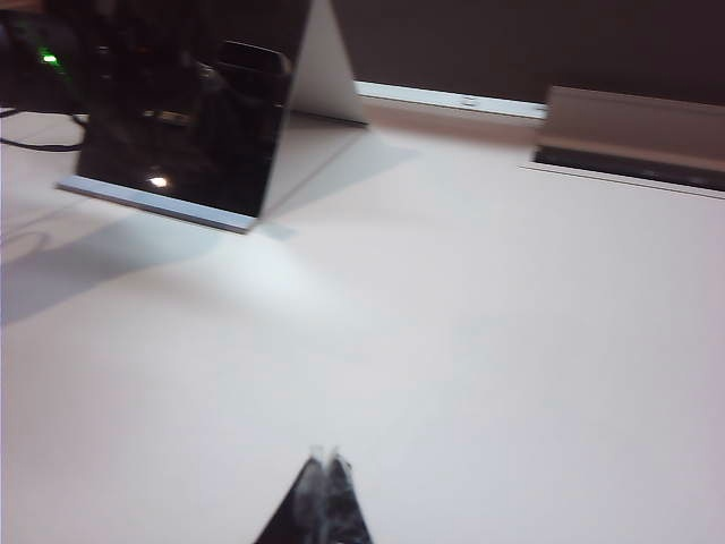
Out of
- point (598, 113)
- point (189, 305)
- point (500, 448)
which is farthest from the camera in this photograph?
point (598, 113)

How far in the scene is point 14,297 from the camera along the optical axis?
345 millimetres

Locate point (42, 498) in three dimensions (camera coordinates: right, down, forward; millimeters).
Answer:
(-143, 100, 226)

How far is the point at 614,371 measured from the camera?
28.6cm

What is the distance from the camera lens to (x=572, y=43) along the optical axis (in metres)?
0.58

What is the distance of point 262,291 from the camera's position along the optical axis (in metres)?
0.34

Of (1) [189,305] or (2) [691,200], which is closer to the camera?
(1) [189,305]

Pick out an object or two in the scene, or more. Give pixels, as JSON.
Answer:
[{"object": "mirror", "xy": [193, 112]}]

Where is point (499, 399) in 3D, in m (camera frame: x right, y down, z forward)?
(0.068, 0.067, 0.269)

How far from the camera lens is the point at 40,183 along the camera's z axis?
1.621 feet

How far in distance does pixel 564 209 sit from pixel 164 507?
1.210 ft

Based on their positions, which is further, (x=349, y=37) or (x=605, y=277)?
(x=349, y=37)

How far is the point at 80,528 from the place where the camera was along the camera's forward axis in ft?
0.70

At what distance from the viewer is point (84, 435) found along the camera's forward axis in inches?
9.96

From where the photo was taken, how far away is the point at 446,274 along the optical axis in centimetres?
36.0

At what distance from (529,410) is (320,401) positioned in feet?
0.35

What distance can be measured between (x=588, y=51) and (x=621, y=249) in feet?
0.99

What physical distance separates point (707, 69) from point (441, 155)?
0.30m
